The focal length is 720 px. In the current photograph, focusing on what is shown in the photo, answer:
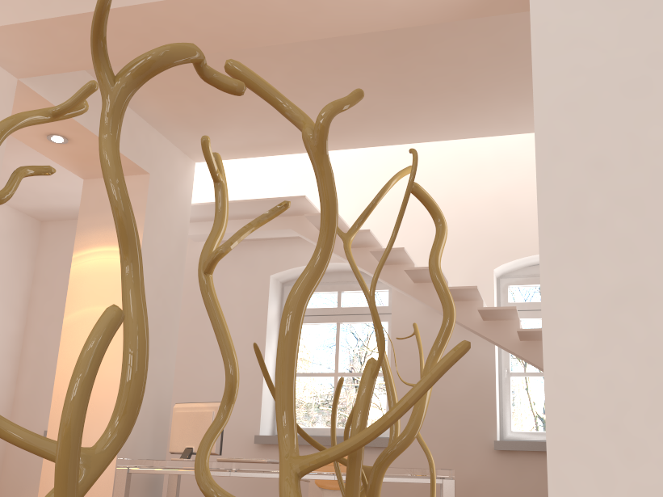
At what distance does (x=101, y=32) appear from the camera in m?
0.49

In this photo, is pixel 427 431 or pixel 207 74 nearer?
pixel 207 74

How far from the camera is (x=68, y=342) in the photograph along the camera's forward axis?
5.69m

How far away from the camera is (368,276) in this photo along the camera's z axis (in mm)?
7515

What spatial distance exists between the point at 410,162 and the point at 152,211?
2761 mm

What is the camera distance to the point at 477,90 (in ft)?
16.9

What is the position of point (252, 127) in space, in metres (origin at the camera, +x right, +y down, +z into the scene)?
(-0.65, -0.99, 5.92)

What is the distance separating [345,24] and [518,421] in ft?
19.4

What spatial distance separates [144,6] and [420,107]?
2.38 metres

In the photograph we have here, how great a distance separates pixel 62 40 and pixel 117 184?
13.1 ft

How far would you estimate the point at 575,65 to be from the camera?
0.31 metres

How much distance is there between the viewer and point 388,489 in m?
6.48

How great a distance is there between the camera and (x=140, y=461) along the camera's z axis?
479 cm

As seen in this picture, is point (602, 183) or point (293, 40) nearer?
point (602, 183)

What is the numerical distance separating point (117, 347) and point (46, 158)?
87.6 inches

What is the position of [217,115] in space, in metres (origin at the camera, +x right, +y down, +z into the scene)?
(-0.90, -1.05, 5.74)

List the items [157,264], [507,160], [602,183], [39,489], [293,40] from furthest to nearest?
[507,160] > [157,264] > [39,489] > [293,40] > [602,183]

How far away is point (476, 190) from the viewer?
706cm

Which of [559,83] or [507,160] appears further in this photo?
[507,160]

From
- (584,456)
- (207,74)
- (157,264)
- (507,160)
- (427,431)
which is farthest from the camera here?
(507,160)

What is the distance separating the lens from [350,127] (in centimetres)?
583

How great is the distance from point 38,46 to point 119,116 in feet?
13.4

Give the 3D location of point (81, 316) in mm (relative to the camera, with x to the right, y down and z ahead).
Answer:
(-1968, 537, 5725)
